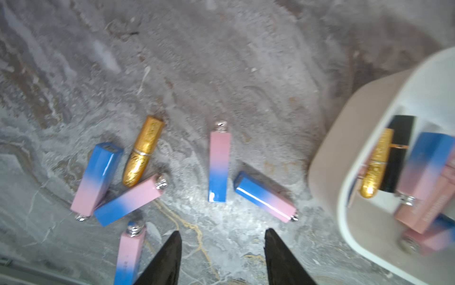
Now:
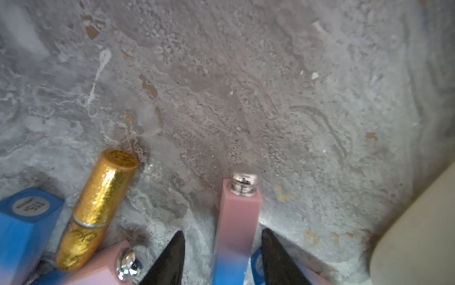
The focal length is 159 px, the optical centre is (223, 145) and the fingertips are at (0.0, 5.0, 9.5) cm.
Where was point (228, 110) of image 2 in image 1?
[210, 91]
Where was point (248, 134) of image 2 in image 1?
[222, 104]
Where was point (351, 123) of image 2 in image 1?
[278, 93]
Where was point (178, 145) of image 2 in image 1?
[185, 113]
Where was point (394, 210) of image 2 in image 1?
[317, 145]
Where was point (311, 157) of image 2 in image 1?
[259, 114]
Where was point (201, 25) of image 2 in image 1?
[193, 51]
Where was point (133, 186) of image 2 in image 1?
[161, 138]
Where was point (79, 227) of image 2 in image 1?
[137, 155]
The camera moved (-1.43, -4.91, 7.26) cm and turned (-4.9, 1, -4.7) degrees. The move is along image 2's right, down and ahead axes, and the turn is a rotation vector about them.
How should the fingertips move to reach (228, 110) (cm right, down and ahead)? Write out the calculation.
Same point in image 1: (210, 91)
Lens distortion: small, but non-square pixels can throw off triangulation
Depth ≈ 8.7 cm
Right of the camera = (x - centre x) * depth / focal length = (228 - 223) * 8.7 / 159 = 0.3 cm
Down from the camera = (y - centre y) * depth / focal length = (110 - 145) * 8.7 / 159 = -1.9 cm
Offset = (right, down, depth) - fingertips = (0.3, -1.9, 8.7) - (0.0, 5.0, 9.5) = (0.3, -6.9, -0.8) cm
Between the fingers? no
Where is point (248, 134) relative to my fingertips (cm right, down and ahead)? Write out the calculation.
Same point in image 1: (222, 104)
Lens distortion: small, but non-square pixels can throw off triangulation
Depth ≈ 9.1 cm
Right of the camera = (x - centre x) * depth / focal length = (248 - 223) * 9.1 / 159 = 1.4 cm
Down from the camera = (y - centre y) * depth / focal length = (134 - 145) * 9.1 / 159 = -0.6 cm
Offset = (right, down, depth) - fingertips = (1.4, -0.6, 9.1) - (0.0, 5.0, 9.5) = (1.4, -5.6, -0.4) cm
Between the fingers? no
